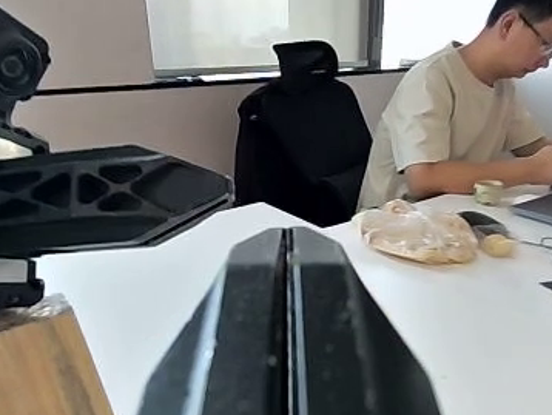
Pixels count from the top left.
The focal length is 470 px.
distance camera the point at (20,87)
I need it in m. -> 0.206 meters
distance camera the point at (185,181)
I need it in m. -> 0.166 meters
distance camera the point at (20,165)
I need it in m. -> 0.167 meters
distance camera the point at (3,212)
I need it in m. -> 0.166 meters
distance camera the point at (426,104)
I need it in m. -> 1.055 meters
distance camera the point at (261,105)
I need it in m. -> 1.314 meters
